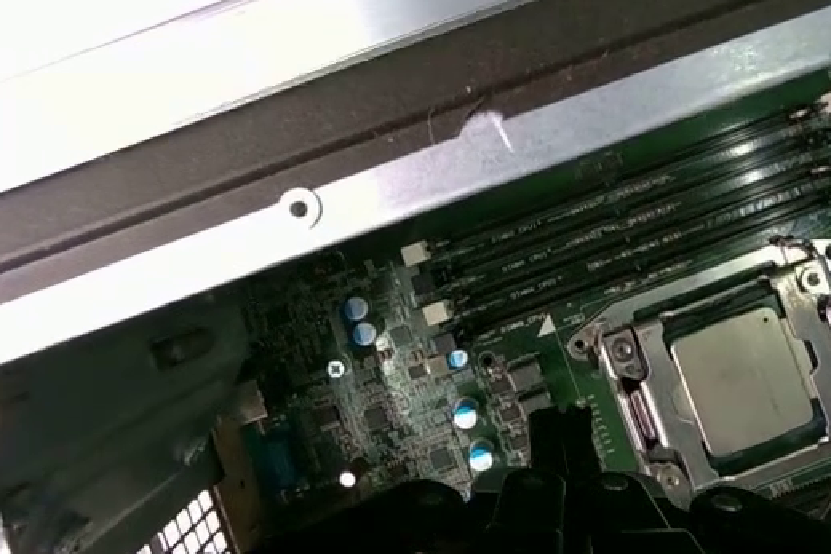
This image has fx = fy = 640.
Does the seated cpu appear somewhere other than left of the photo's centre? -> Yes.
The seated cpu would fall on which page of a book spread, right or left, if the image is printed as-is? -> Right.
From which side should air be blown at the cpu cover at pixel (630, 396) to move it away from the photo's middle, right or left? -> Left.
